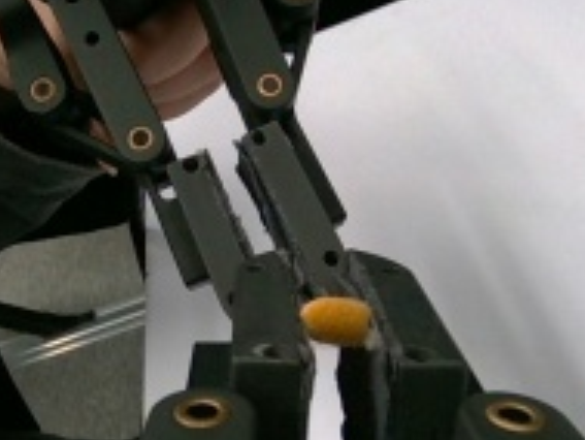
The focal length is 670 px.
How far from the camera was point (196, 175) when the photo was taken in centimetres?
13.7

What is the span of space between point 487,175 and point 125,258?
1106mm

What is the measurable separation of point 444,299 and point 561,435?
8.85 inches

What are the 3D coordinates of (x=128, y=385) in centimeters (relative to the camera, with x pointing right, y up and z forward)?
(-28.0, -28.2, 111.2)

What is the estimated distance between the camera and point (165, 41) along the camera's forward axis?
189mm

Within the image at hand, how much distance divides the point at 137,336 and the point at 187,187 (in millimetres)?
1105

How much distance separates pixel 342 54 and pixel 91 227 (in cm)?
86.8

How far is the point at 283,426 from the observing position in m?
0.077

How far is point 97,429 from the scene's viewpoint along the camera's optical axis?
1064mm

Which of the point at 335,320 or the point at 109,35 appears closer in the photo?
the point at 335,320

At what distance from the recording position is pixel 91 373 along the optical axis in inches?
45.60

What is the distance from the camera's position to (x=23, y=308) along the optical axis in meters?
1.225

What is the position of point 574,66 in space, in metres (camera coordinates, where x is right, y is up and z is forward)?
(0.152, 0.082, 0.379)

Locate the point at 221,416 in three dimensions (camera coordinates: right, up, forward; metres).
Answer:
(-0.008, -0.021, 0.070)

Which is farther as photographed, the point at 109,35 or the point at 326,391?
the point at 326,391

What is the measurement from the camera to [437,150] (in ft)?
1.195

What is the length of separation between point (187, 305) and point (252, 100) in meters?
0.213

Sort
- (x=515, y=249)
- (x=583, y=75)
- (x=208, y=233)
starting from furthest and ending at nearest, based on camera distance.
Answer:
(x=583, y=75)
(x=515, y=249)
(x=208, y=233)

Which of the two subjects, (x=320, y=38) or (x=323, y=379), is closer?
(x=323, y=379)

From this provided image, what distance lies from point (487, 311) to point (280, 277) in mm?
194

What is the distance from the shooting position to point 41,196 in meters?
0.289

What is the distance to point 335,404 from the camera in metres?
0.268

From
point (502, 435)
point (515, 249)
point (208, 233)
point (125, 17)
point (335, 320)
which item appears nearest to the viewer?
point (502, 435)
